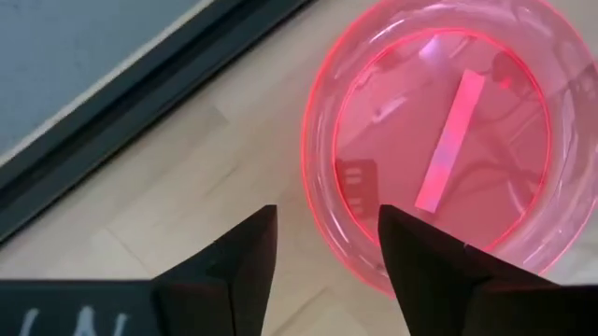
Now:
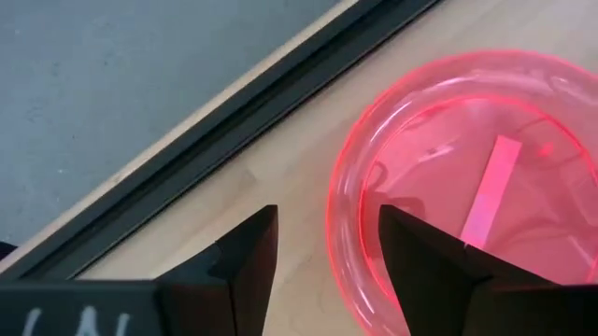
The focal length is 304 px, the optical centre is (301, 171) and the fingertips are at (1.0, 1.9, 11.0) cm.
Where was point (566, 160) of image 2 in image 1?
[523, 97]
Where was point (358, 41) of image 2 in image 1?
out of view
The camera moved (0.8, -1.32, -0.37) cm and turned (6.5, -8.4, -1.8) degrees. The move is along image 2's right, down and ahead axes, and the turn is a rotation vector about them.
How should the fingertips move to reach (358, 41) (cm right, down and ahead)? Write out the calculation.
In image 1: out of view, so can't triangulate
Estimated depth: about 14.3 cm
Right of the camera = (x - centre x) * depth / focal length = (358 - 301) * 14.3 / 304 = 2.7 cm
Down from the camera = (y - centre y) * depth / focal length = (41 - 171) * 14.3 / 304 = -6.1 cm
From the fingertips = (right, down, depth) - fingertips = (2.7, -6.1, 14.3) - (1.0, 1.9, 11.0) = (1.7, -8.0, 3.3) cm
Is that point where the fingertips would close? no
